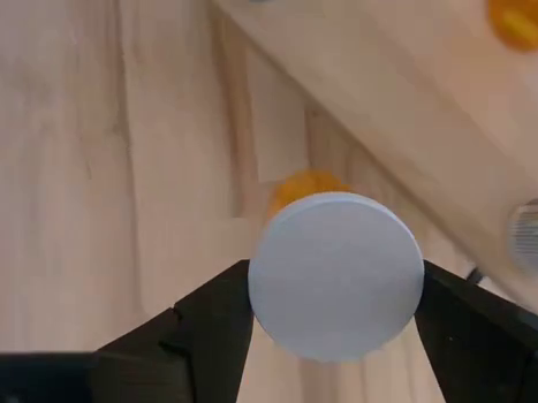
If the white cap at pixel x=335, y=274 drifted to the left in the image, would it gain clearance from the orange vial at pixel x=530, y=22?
Yes.
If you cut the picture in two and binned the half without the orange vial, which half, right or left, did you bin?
Left.
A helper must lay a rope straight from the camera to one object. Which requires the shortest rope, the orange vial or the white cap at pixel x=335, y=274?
The white cap.
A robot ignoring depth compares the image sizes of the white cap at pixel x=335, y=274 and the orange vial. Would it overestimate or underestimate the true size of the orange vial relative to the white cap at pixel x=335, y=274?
Underestimate.
